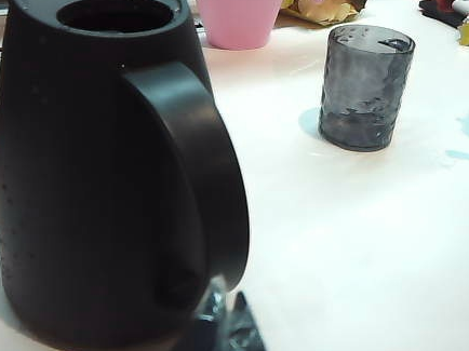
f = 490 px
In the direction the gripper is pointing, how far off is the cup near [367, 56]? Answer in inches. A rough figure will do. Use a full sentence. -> Measured along the approach axis, the fingertips are short of the cup near [367, 56] by 13 in.
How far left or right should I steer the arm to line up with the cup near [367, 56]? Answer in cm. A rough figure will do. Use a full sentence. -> Lining my fingers up with the cup near [367, 56] takes a sideways move of 9 cm right.
